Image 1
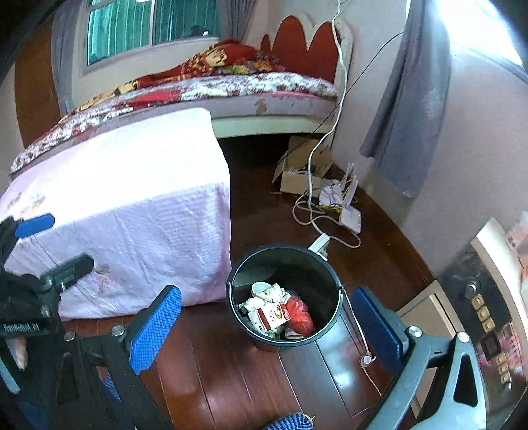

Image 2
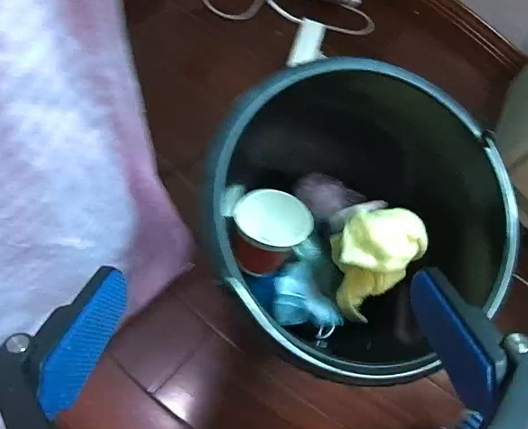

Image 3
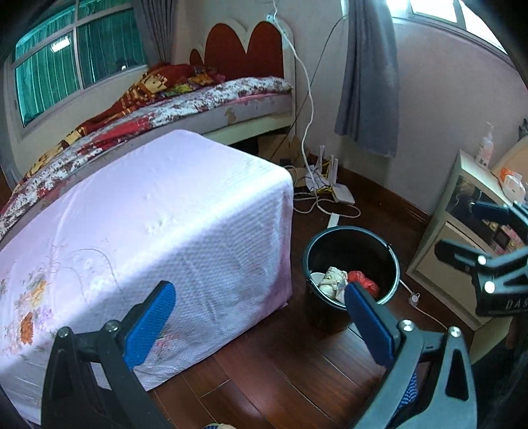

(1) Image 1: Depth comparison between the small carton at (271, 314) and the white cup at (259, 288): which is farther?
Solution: the white cup
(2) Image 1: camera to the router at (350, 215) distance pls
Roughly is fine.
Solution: Close to 88 cm.
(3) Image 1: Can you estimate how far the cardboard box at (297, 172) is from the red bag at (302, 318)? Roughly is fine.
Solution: My estimate is 76 cm.
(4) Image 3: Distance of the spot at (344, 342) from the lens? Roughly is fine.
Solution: Approximately 49 cm.
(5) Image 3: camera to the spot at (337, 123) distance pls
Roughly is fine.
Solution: Roughly 76 cm.
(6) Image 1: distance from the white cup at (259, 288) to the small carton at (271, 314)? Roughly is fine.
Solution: It comes to 15 cm.
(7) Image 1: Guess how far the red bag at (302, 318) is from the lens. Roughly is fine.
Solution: Approximately 43 cm.
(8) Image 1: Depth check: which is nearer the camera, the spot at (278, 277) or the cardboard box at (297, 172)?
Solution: The spot at (278, 277), I think.
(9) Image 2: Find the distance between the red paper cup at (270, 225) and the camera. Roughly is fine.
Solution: I'd estimate 34 cm.
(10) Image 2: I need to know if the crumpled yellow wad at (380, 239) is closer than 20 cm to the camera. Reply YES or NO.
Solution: NO
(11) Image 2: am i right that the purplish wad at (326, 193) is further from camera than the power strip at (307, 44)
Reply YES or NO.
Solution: NO
